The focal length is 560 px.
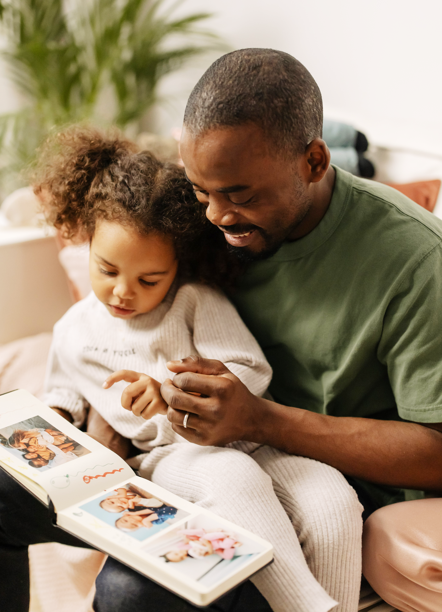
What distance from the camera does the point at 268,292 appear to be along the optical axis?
3.58 feet

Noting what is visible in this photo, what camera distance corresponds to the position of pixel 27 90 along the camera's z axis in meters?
2.65

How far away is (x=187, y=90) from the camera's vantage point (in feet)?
9.01

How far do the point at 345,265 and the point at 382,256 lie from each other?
0.07 meters

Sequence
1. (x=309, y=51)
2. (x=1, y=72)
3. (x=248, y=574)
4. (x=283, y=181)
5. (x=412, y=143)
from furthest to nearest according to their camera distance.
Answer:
(x=1, y=72), (x=309, y=51), (x=412, y=143), (x=283, y=181), (x=248, y=574)

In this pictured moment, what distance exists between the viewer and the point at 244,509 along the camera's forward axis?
2.67 feet

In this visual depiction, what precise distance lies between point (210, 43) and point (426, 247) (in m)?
1.90

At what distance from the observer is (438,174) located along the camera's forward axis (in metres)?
1.53

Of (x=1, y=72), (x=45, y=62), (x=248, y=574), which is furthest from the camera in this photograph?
(x=1, y=72)

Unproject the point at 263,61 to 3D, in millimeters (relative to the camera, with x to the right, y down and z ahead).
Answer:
(63, -361, 824)

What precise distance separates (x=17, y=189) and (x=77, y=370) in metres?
1.93

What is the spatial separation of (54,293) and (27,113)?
1.19 metres

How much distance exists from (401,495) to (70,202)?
86cm

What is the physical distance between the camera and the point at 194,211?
1.04 metres

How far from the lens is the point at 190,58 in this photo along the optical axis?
2551 millimetres

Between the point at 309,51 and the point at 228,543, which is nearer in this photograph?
the point at 228,543

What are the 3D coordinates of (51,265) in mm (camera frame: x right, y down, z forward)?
(-553, -131, 1822)

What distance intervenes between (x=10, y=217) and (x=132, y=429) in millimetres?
1109

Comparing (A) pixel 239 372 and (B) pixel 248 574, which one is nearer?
(B) pixel 248 574

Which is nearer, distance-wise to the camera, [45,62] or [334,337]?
[334,337]

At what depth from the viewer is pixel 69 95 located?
103 inches

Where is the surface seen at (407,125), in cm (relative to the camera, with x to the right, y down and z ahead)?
(54, -52, 161)

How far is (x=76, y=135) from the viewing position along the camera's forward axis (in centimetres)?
116
